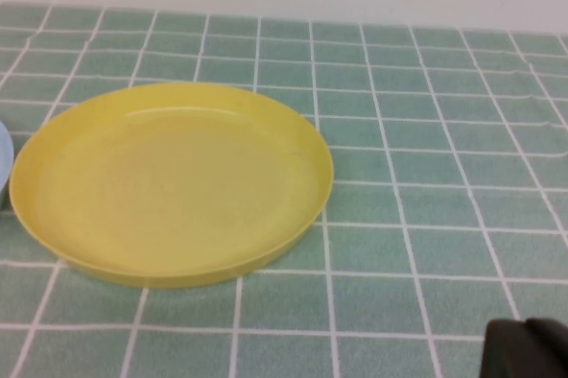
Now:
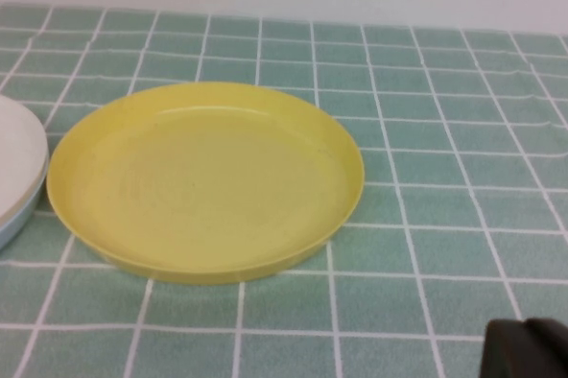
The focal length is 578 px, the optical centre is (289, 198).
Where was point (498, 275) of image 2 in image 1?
[496, 275]
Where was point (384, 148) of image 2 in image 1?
[382, 147]
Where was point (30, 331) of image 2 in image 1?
[26, 331]
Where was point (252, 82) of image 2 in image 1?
[250, 82]
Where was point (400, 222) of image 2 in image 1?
[398, 221]
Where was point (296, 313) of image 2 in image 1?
[294, 313]
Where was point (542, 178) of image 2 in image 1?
[541, 178]
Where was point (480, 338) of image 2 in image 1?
[478, 338]
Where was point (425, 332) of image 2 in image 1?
[422, 332]
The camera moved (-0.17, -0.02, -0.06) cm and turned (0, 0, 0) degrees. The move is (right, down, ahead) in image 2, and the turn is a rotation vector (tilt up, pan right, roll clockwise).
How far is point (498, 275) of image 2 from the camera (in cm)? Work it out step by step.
Same point in image 1: (496, 275)
Lens distortion: small
Corrected for the turn = (496, 275) rotated by (0, 0, 0) degrees = (496, 275)
Disparity in x = 496 - 498 = -2 px, too small to triangulate
Depth ≈ 34.4 cm
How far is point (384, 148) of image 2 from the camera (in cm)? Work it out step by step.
Same point in image 1: (382, 147)
Lens distortion: small
Corrected for the turn = (382, 147) rotated by (0, 0, 0) degrees = (382, 147)
Disparity in x = 382 - 384 = -2 px, too small to triangulate
Depth ≈ 42.9 cm
